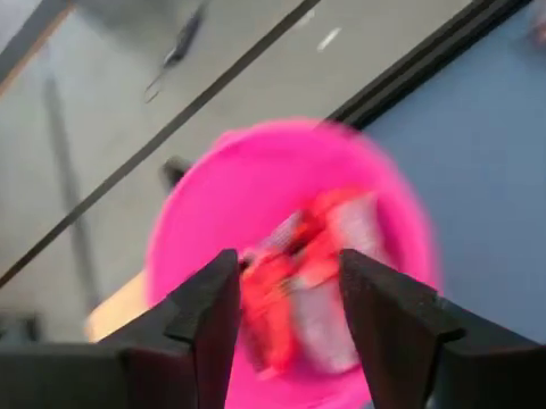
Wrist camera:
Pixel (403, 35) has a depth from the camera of 1.26 metres.
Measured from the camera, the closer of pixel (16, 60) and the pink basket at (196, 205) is the pink basket at (196, 205).
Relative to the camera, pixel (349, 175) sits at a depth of 0.21 metres.
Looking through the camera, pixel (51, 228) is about 1.86 metres away.
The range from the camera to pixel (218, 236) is 0.25 metres.
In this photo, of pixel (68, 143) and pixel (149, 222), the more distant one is pixel (68, 143).
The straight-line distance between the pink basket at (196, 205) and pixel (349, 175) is 0.09 metres.
